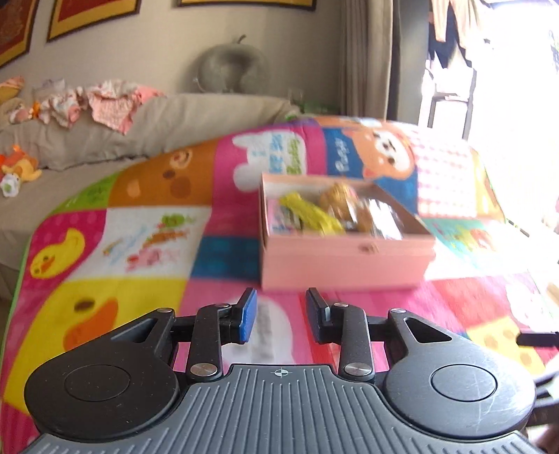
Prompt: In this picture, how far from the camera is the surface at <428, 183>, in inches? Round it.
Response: 19 inches

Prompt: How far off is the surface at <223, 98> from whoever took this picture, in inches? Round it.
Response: 39 inches

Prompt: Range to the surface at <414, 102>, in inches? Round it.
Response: 37 inches

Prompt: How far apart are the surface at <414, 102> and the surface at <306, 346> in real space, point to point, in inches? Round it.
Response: 45 inches

